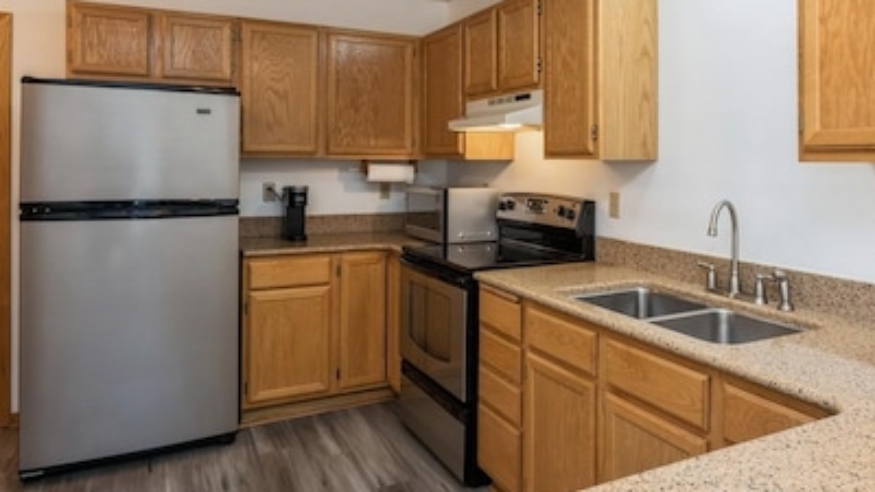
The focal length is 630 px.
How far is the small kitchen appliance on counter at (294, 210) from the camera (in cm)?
380.7
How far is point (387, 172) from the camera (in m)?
4.05
